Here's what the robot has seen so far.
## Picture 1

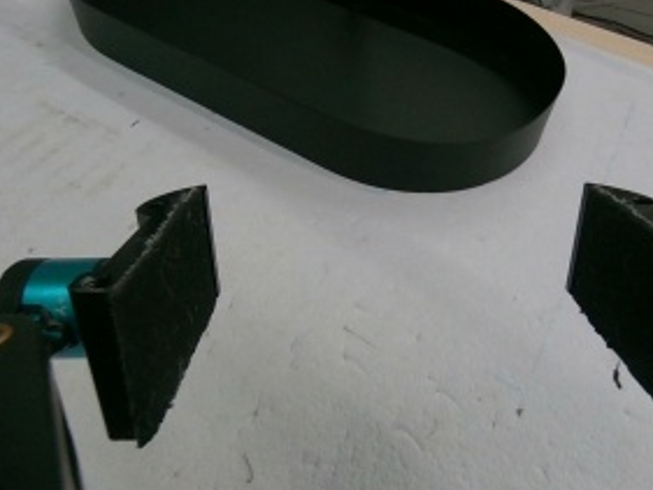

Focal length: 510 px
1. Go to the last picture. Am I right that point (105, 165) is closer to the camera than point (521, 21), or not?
Yes
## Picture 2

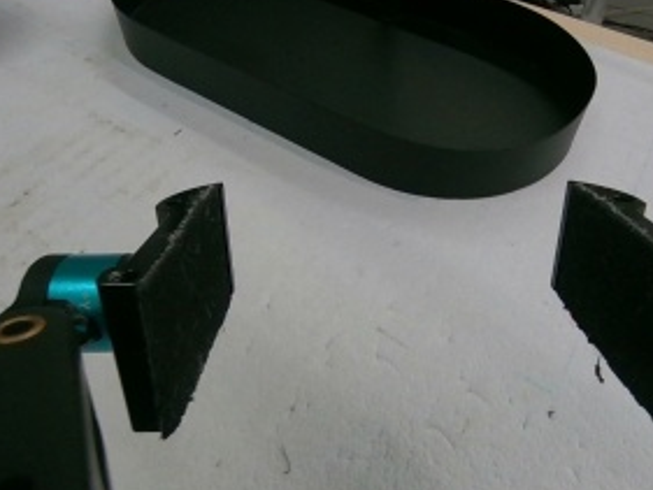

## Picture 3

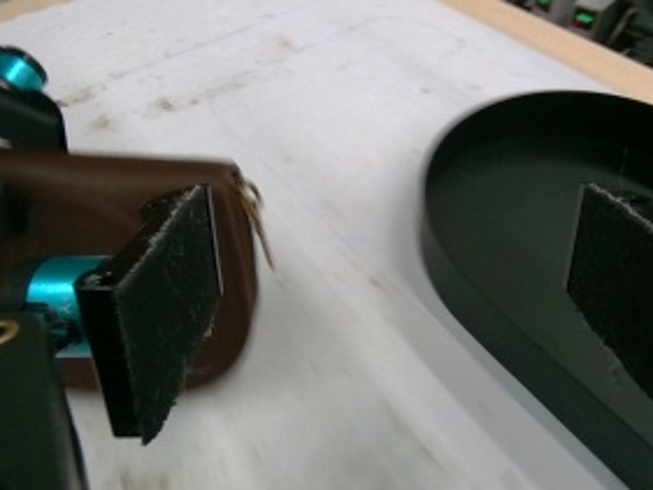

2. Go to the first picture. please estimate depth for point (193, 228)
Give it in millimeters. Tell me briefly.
About 101 millimetres from the camera.
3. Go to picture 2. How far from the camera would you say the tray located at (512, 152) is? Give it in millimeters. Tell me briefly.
Roughly 213 millimetres from the viewpoint.
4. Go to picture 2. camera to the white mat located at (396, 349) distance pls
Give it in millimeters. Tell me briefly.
Maybe 181 millimetres.
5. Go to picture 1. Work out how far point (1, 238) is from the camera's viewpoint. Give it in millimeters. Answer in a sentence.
The camera is 202 millimetres from point (1, 238).
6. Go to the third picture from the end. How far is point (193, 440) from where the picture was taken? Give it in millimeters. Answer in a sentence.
Its depth is about 156 millimetres.
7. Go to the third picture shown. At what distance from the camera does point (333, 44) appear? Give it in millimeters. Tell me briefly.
354 millimetres from the camera.
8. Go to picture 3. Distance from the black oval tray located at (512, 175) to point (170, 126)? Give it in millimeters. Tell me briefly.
Around 197 millimetres, point to point.
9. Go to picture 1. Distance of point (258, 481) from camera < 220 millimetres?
Yes
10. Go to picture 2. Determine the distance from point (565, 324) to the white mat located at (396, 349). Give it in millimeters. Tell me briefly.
About 67 millimetres.
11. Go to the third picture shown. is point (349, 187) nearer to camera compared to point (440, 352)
No
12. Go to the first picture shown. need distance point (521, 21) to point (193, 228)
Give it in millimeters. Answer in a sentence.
I get 254 millimetres.
